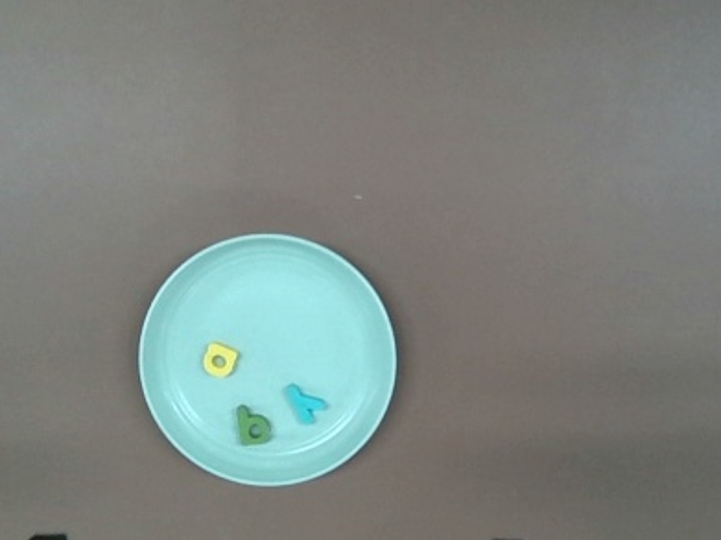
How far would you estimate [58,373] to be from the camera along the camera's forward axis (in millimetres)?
570

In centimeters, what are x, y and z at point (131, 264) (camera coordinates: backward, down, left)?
(-56.3, -0.4, 18.3)

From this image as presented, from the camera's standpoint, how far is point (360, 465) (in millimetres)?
582

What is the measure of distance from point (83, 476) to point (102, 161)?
260 mm

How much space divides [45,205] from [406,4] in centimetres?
32.2

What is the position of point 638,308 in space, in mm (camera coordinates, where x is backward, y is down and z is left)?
(-574, 31, -221)

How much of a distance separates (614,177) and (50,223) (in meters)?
0.45

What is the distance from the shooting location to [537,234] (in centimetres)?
56.7

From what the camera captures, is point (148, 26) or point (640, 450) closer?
point (148, 26)

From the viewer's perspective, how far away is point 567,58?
1.821 feet

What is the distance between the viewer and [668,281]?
57.2cm

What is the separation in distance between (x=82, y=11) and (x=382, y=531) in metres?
0.48

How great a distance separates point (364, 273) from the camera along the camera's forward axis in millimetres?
567

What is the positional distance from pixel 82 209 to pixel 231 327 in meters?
0.15

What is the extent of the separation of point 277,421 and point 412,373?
0.12 meters

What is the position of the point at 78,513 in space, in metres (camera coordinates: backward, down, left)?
(-0.582, 0.205, 0.237)

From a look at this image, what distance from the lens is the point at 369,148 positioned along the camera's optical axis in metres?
0.56

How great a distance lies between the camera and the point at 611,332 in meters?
0.57

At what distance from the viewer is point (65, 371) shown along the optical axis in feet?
1.87
